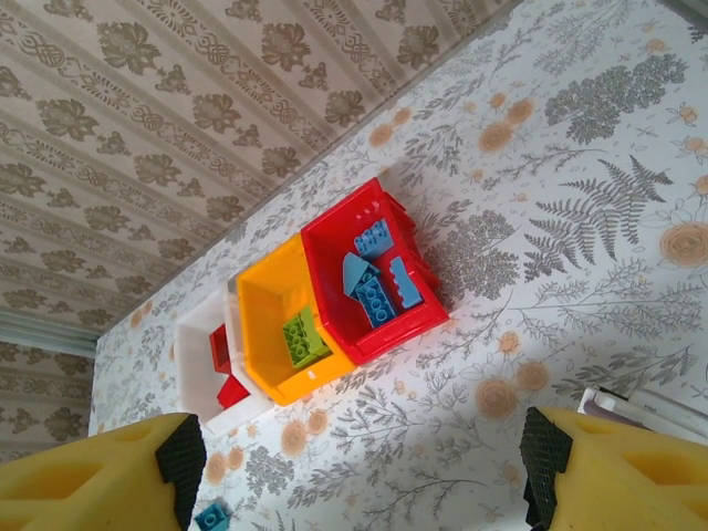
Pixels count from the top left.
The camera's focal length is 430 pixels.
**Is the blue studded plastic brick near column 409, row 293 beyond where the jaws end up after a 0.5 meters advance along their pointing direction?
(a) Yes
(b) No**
(b)

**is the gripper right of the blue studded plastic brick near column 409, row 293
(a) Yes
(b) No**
(b)

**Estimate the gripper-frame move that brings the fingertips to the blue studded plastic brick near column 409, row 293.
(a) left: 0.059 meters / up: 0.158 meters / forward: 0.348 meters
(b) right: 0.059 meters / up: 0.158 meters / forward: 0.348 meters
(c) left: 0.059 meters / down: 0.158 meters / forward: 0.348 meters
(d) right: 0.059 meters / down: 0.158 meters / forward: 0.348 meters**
(d)

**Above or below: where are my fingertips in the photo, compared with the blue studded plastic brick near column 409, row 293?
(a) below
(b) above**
(a)

